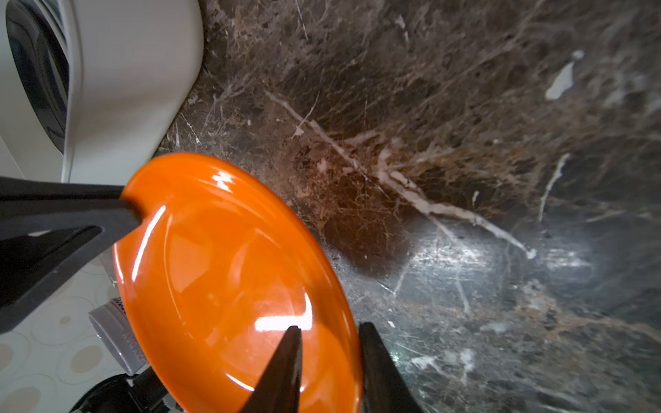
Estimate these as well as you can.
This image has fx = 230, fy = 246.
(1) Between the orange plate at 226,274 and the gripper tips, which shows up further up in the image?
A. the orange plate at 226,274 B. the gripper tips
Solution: A.
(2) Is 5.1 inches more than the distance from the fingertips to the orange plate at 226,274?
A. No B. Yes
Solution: B.
